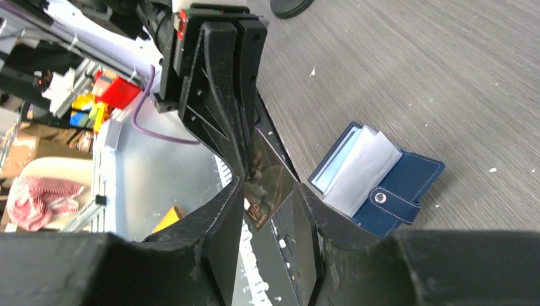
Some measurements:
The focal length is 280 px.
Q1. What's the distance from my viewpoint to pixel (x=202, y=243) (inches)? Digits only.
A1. 2.6

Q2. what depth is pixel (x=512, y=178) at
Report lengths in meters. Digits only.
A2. 0.262

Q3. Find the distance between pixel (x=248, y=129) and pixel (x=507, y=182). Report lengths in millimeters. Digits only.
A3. 254

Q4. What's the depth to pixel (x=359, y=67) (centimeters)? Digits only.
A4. 40.0

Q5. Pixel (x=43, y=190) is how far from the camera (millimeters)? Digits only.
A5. 1326

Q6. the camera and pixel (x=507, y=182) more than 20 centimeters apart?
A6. Yes.

